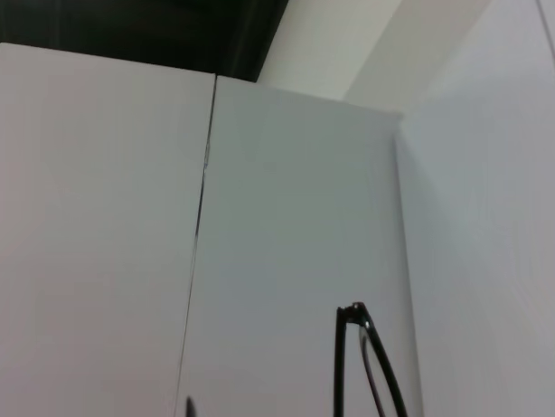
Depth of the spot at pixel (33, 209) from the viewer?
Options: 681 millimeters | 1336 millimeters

681 millimeters

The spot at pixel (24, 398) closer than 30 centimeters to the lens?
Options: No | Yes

No

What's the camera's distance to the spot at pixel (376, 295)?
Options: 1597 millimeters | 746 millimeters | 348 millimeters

746 millimeters

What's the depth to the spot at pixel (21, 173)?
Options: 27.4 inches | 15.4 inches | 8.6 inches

27.4 inches

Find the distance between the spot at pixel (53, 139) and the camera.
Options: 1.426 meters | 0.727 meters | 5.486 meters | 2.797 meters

0.727 meters

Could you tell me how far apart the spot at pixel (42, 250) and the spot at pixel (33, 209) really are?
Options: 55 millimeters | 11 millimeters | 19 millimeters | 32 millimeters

55 millimeters

